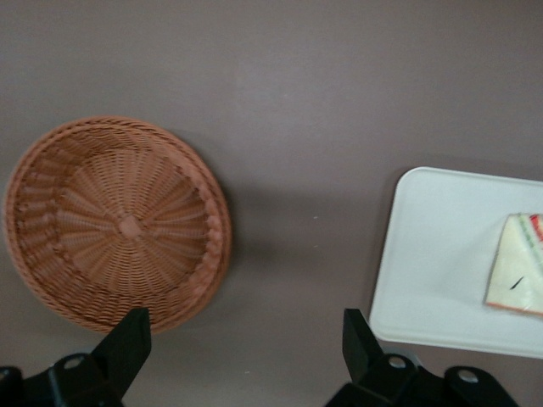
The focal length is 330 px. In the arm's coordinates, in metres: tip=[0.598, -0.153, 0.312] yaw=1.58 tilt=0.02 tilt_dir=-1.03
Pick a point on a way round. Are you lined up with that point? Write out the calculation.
Way round: at (118, 223)
Spot straight below the gripper: (267, 206)
Offset right in the picture ~ -0.211 m
Offset up in the picture ~ -0.020 m
Picture right, in the arm's axes = (cos(yaw), sin(yaw)) = (cos(1.58), sin(1.58)) = (-0.009, 1.000)
Picture up, in the arm's axes = (-sin(yaw), cos(yaw)) = (-1.000, -0.009)
Move = offset right * picture right + offset up * picture up = -0.211 * (-0.009, 1.000) + (-0.020) * (-1.000, -0.009) = (0.022, -0.211) m
New position = tip + move = (0.598, -0.153) + (0.022, -0.211) = (0.620, -0.364) m
Distance to move = sqrt(0.022**2 + (-0.211)**2) = 0.212 m
Lined up (within 0.02 m)? 0.212 >= 0.02, so no
